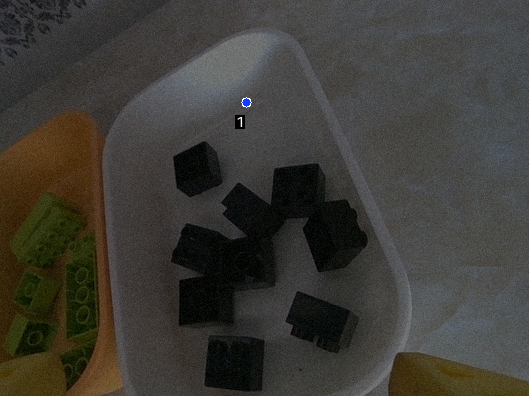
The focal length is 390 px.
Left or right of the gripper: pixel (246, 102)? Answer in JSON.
{"answer": "right"}
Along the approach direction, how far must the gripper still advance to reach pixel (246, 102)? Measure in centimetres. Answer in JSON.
{"answer_cm": 26.1}
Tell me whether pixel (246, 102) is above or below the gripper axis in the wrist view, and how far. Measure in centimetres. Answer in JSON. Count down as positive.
{"down_cm": -2.4}
